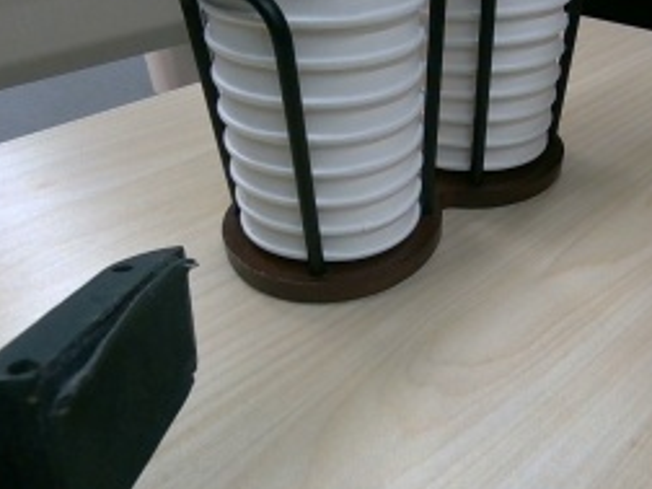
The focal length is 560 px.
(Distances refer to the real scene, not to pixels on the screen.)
Distance between pixel (210, 379) and pixel (257, 423) please
Estimated: 2.9 cm.
Is pixel (327, 415) more distant from the camera than 10 cm?
yes
How far apart are pixel (68, 332) and pixel (327, 415) in real space, point to point?
About 14.0 cm apart.
Can you measure pixel (549, 34) to pixel (195, 133)?
Close to 24.6 cm.
how much behind pixel (544, 430) is pixel (549, 34)
Close to 6.4 cm.
So which is further, pixel (195, 133) or pixel (210, 379)?
The more distant is pixel (195, 133).
If I'm looking through this camera, how far away is pixel (257, 423)?
20.0 cm or so.
